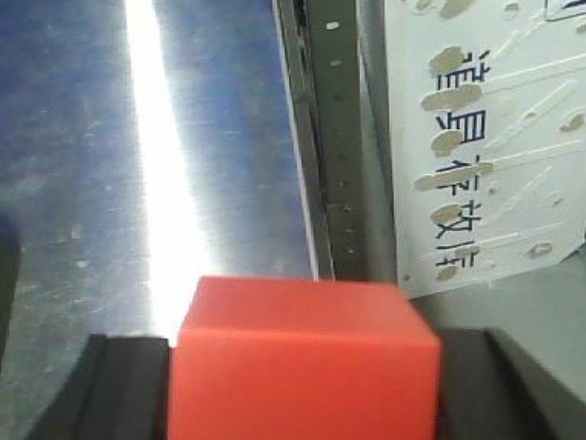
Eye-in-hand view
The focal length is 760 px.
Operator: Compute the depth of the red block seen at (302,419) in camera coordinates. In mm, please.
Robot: That's 92mm.
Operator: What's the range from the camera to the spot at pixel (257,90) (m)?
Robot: Roughly 0.376m.
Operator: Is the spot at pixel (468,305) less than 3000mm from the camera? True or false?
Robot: True
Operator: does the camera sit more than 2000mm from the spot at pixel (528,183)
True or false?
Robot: False
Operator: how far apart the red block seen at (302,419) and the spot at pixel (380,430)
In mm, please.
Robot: Roughly 10mm.
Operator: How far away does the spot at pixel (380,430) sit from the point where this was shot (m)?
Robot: It's about 0.093m away.
